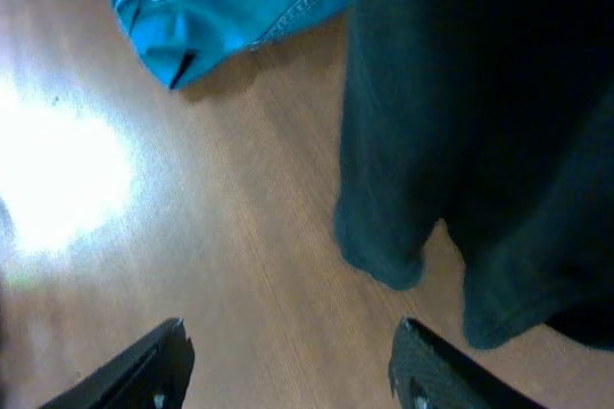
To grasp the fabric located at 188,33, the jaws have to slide left.
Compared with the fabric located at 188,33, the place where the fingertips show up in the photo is lower.
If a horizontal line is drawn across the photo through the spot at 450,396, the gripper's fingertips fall above it.
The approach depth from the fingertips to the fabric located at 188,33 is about 29 cm.
